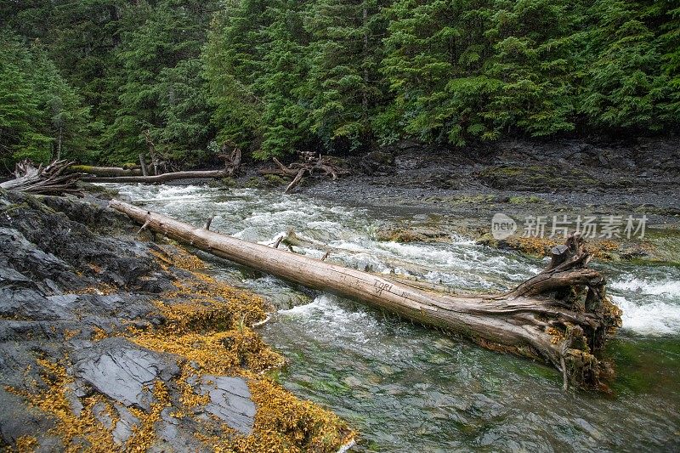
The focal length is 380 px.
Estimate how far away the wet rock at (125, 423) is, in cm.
260.9
